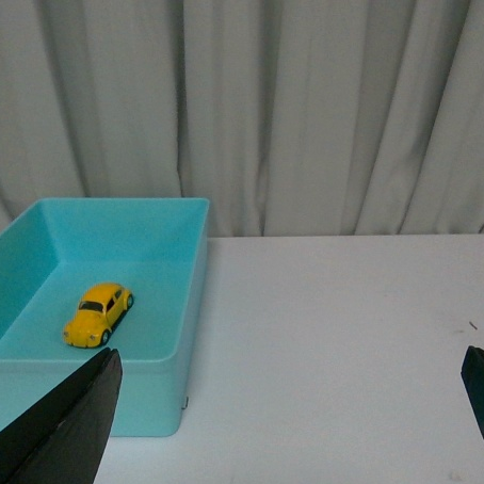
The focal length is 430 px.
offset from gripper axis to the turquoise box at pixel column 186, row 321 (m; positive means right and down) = [-0.060, 0.156]
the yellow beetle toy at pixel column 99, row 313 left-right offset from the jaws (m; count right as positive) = -0.164
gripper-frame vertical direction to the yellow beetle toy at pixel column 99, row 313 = down
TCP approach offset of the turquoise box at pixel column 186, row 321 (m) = 0.212
